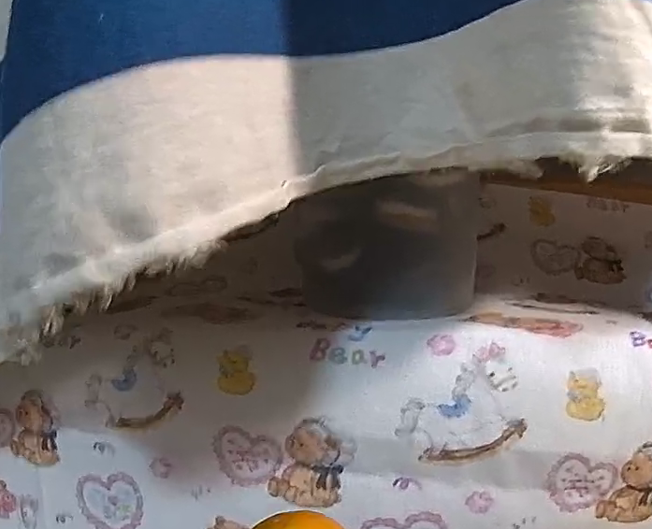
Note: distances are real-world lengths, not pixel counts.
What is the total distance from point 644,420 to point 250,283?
213mm

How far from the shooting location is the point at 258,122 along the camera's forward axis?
15.4cm

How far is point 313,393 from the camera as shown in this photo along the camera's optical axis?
8.24 inches

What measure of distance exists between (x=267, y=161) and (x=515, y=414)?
12.4cm

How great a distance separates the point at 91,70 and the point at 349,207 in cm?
12.8

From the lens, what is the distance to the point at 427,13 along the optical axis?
0.549 ft

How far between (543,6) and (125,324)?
206 mm

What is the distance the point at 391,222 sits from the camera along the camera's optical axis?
0.229m

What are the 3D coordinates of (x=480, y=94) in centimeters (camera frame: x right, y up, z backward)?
(4.4, 5.1, -15.8)

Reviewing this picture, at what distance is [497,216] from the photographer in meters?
0.325

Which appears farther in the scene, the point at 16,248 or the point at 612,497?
the point at 612,497

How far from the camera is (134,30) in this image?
0.126 meters

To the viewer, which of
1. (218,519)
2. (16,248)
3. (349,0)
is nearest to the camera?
(16,248)

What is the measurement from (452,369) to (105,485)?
0.159 m

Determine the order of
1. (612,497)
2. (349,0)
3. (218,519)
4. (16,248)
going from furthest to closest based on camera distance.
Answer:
(218,519)
(612,497)
(349,0)
(16,248)

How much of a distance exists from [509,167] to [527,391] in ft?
0.281

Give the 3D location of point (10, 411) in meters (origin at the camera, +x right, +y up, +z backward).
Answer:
(-0.149, -0.063, -0.235)

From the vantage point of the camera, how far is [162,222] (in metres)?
0.130

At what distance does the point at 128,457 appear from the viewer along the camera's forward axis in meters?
0.227

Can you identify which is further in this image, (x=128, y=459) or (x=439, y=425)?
(x=128, y=459)

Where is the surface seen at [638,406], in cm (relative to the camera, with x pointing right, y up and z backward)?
(11.8, -4.7, -18.8)

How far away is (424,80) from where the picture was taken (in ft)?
0.570

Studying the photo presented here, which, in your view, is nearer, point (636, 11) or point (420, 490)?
point (636, 11)
